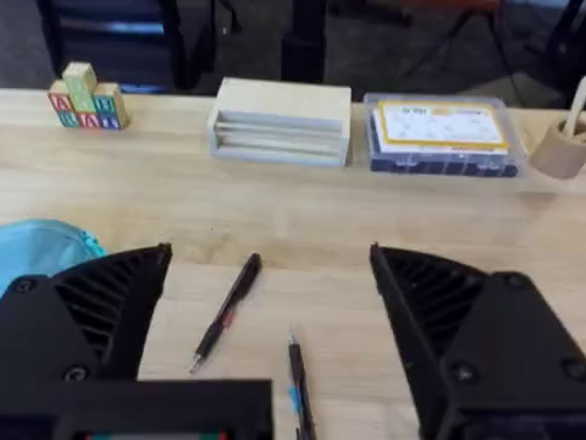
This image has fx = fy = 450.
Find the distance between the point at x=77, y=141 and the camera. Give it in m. 0.615
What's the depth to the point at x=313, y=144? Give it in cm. 60.0
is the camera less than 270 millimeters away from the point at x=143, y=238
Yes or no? No
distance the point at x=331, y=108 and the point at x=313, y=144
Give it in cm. 5.5
